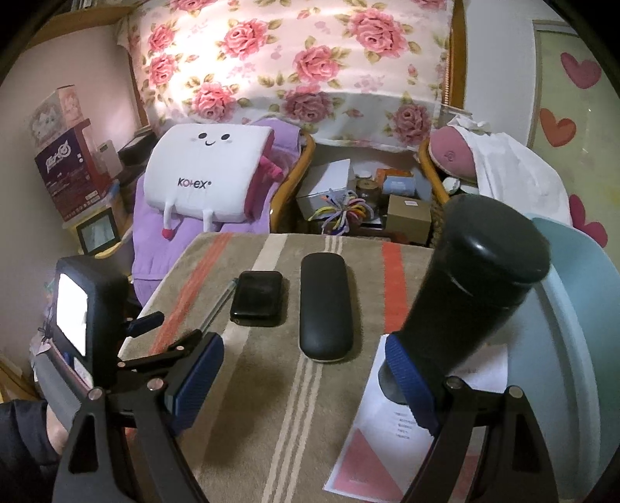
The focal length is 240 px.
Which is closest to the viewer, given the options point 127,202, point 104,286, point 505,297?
point 505,297

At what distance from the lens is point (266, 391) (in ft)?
0.755

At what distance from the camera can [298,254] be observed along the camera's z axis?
38.1cm

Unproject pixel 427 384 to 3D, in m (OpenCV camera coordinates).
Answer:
(0.044, 0.042, 0.071)

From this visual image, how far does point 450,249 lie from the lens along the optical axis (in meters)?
0.096

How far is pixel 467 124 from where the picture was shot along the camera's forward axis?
1.607 feet

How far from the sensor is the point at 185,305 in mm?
313

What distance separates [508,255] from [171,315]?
0.367 m

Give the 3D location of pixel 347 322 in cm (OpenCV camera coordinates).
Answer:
(4.5, 6.0, 25.6)

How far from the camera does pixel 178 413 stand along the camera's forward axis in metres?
0.061

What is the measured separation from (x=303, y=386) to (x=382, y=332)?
11.5 centimetres

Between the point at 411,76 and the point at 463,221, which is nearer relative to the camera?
the point at 463,221

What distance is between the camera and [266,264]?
0.368 metres

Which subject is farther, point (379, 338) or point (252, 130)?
point (252, 130)

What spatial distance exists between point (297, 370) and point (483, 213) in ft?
0.756

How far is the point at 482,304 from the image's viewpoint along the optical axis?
0.300 ft

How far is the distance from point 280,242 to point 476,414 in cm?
37.8
